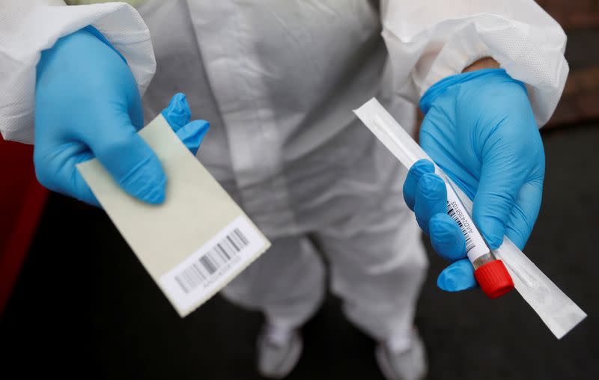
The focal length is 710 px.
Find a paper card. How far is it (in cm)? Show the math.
Position in the image: (180, 224)
Endpoints: (96, 160), (227, 283)
Size in the image = √((227 - 96)² + (283 - 160)²) = 180 px
Physical size ≈ 10.8 cm
Distance from the camera = focal length × physical size / size in the image = 710 × 10.8 / 180 = 42.6 cm
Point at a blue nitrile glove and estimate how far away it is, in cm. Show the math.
Position in the image: (477, 164)
Endpoints: (463, 289), (487, 69)
Size in the image = √((487 - 463)² + (289 - 69)²) = 221 px
Physical size ≈ 14.7 cm
Distance from the camera = focal length × physical size / size in the image = 710 × 14.7 / 221 = 47.2 cm
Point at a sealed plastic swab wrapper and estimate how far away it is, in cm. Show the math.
Position in the image: (478, 250)
Endpoints: (363, 105), (567, 331)
Size in the image = √((567 - 363)² + (331 - 105)²) = 304 px
Physical size ≈ 19.3 cm
Distance from the camera = focal length × physical size / size in the image = 710 × 19.3 / 304 = 45.1 cm
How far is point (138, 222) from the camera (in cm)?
42.9
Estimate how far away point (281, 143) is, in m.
0.572
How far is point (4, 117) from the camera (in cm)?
47.0
